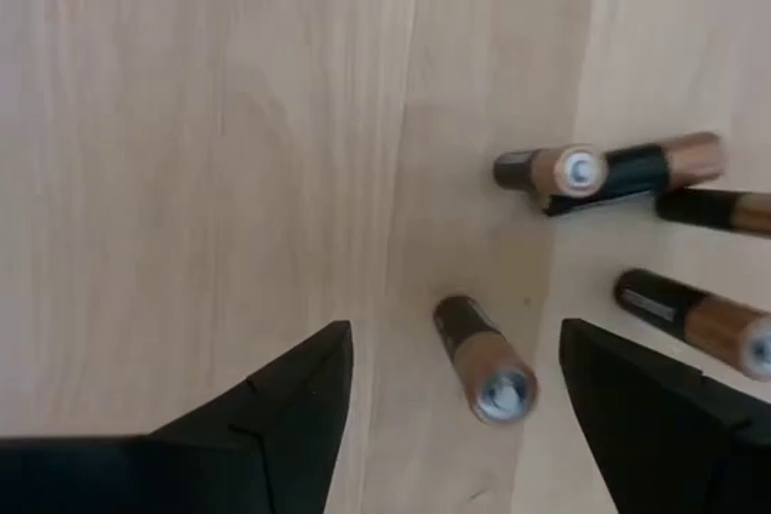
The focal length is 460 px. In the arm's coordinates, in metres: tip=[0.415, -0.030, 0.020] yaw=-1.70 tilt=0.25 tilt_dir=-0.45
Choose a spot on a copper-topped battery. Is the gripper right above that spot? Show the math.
Copper-topped battery: at (770, 214)
Where the gripper would land: (456, 338)
Error right in the image ~ 0.060 m
Error up in the image ~ 0.030 m
Image right, in the arm's axes = (cos(yaw), sin(yaw)) = (cos(-1.70), sin(-1.70)) = (-0.129, -0.992)
Image up, in the arm's axes = (-sin(yaw), cos(yaw)) = (0.992, -0.129)
Move = error right * image right + error up * image up = 0.060 * (-0.129, -0.992) + 0.030 * (0.992, -0.129) = (0.022, -0.063) m
Target = tip + move = (0.415, -0.030) + (0.022, -0.063) = (0.437, -0.093) m
Length of the move = sqrt(0.022**2 + (-0.063)**2) = 0.067 m
Lined up (within 0.02 m)? 0.067 >= 0.02, so no
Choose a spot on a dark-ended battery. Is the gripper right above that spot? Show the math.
Dark-ended battery: at (668, 164)
Where the gripper would land: (456, 338)
Error right in the image ~ 0.053 m
Error up in the image ~ 0.042 m
Image right, in the arm's axes = (cos(yaw), sin(yaw)) = (cos(-1.70), sin(-1.70)) = (-0.129, -0.992)
Image up, in the arm's axes = (-sin(yaw), cos(yaw)) = (0.992, -0.129)
Move = error right * image right + error up * image up = 0.053 * (-0.129, -0.992) + 0.042 * (0.992, -0.129) = (0.035, -0.058) m
Target = tip + move = (0.415, -0.030) + (0.035, -0.058) = (0.450, -0.088) m
Length of the move = sqrt(0.035**2 + (-0.058)**2) = 0.068 m
Lined up (within 0.02 m)? 0.068 >= 0.02, so no
